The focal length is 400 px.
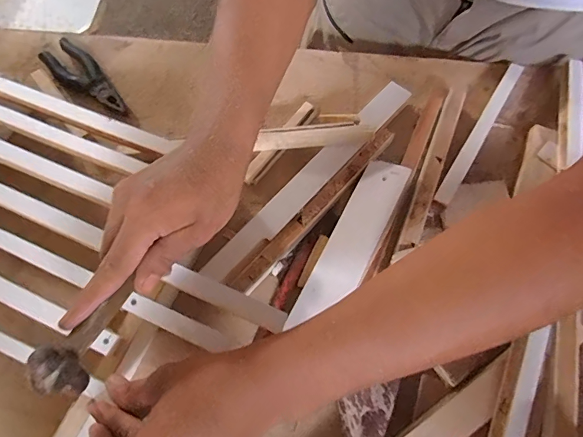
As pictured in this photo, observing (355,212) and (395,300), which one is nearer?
(395,300)

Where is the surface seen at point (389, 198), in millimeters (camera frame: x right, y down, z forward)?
(102, -22, 424)

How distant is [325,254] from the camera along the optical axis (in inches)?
16.08

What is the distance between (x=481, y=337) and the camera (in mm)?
259

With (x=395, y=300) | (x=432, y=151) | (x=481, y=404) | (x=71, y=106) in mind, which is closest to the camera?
(x=395, y=300)

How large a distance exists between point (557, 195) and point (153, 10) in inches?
67.08

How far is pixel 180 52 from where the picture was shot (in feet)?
1.708

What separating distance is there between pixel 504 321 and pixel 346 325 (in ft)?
0.319

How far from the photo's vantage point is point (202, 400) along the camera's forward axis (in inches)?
10.22

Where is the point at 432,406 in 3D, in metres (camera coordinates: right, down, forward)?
(0.119, 0.159, 0.351)

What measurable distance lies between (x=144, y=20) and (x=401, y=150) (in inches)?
58.06

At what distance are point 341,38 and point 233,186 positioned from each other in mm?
392

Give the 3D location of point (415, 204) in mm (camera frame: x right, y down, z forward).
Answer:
(128, -15, 423)

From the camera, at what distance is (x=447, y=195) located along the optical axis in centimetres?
42.3

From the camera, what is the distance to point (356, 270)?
393 mm

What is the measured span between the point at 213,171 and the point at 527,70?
1.470 ft

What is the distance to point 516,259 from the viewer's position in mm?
261

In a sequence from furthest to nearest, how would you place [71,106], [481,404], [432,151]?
1. [432,151]
2. [71,106]
3. [481,404]

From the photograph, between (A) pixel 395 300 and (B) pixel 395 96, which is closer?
(A) pixel 395 300

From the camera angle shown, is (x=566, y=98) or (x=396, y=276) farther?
(x=566, y=98)

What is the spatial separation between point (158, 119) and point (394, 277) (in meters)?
0.344

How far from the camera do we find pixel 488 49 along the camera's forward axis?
0.523 metres

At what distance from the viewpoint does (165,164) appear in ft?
0.973
